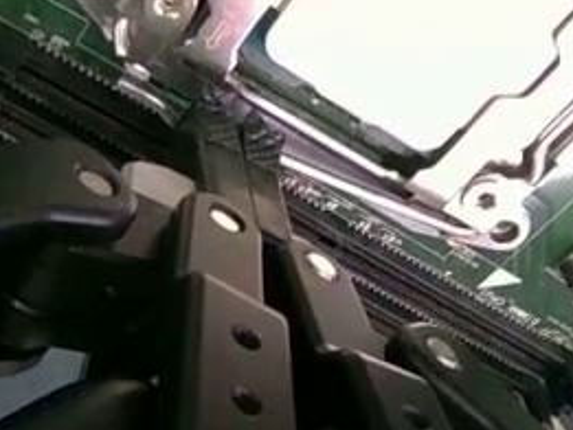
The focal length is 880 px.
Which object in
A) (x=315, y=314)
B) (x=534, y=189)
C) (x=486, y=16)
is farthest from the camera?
(x=534, y=189)

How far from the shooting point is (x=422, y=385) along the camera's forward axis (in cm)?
10.4

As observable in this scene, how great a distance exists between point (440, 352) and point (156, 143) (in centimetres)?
6.7

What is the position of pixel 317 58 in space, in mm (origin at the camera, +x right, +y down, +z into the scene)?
(5, -26, 146)

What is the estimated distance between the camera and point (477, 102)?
0.155m

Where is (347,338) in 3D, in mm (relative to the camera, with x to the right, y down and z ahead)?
(7, 16, 112)

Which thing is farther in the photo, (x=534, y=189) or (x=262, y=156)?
(x=534, y=189)

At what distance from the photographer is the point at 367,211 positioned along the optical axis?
0.569ft

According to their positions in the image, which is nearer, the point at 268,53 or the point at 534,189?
the point at 268,53

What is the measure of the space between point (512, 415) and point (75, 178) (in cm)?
6.1

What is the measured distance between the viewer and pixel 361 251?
0.177m

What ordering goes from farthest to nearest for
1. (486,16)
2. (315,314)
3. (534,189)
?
(534,189)
(486,16)
(315,314)

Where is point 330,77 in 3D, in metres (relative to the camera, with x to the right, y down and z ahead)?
(0.007, -0.023, 0.148)

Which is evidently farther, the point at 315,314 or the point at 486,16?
the point at 486,16

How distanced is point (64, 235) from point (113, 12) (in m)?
0.057

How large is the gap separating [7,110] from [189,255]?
0.062 meters

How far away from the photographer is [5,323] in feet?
0.345

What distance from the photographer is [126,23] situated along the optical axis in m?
0.143

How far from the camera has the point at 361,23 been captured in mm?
143

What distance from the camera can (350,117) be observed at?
0.519 feet

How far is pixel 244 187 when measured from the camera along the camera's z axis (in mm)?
136

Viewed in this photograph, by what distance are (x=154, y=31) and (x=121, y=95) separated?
0.64 inches

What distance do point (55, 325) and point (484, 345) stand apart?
11.4cm
